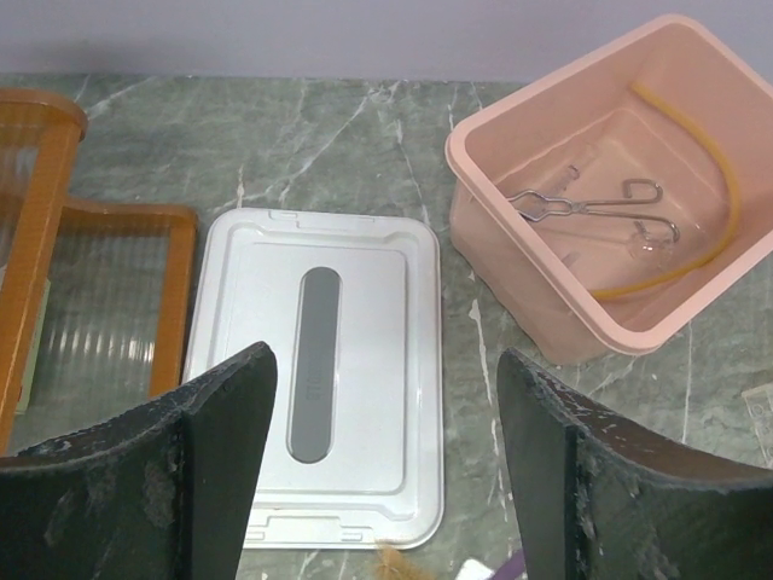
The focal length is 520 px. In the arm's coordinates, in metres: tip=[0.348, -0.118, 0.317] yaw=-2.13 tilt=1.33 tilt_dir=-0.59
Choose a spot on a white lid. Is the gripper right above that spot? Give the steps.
White lid: at (320, 280)
Going straight down, the gripper lands at: (350, 472)
Error right in the picture ≈ -0.036 m
Error up in the picture ≈ 0.164 m
Picture right, in the arm's axes = (cos(yaw), sin(yaw)) = (cos(-2.13), sin(-2.13)) = (-0.531, -0.848)
Picture up, in the arm's axes = (-sin(yaw), cos(yaw)) = (0.848, -0.531)
Move = error right × picture right + error up × picture up = -0.036 × (-0.531, -0.848) + 0.164 × (0.848, -0.531) = (0.158, -0.057) m
New position = tip + move = (0.348, -0.118) + (0.158, -0.057) = (0.506, -0.175) m
Length of the move = √(0.158² + (-0.057)²) = 0.168 m
Lined up (within 0.02 m)? 0.168 ≥ 0.02, so no
